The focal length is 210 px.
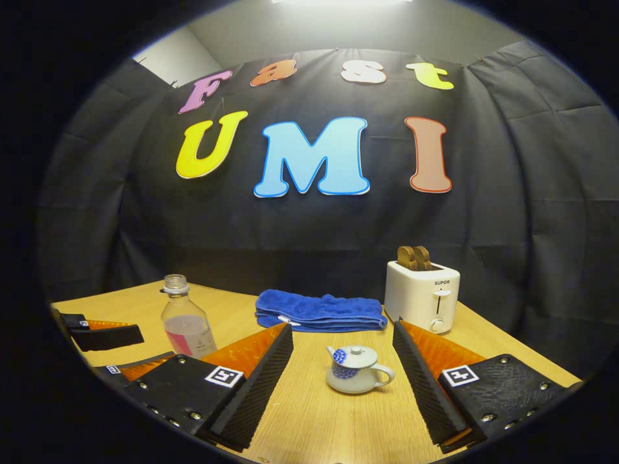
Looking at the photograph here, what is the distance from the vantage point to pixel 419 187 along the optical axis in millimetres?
562

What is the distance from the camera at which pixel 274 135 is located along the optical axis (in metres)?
0.629

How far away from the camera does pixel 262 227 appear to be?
2.063ft

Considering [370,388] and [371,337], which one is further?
[371,337]

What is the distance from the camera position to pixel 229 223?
0.645 metres

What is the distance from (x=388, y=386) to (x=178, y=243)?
772 millimetres

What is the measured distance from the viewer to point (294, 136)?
0.618 meters

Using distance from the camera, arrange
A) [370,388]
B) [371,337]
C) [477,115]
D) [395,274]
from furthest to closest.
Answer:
[477,115], [395,274], [371,337], [370,388]

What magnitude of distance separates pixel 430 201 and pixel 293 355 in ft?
1.985

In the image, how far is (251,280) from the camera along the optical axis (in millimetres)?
649

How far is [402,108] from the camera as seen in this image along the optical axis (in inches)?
22.66

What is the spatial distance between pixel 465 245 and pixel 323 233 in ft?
1.556

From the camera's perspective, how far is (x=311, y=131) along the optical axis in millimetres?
613

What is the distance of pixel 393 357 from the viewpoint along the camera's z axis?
0.288 meters

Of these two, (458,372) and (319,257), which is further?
(319,257)

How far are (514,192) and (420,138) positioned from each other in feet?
1.282

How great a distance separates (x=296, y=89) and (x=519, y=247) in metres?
1.043

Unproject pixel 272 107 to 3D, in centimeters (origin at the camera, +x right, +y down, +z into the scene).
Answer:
(-16.5, -53.9, 64.9)

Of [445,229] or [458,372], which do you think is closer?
[458,372]

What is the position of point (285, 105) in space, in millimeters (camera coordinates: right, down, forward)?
(-112, -544, 644)

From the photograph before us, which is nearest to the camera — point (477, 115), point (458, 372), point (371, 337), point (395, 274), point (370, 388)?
point (458, 372)

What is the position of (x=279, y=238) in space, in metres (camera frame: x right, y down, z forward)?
(-0.092, 0.023, 0.621)

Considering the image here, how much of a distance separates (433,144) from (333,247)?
0.529 metres
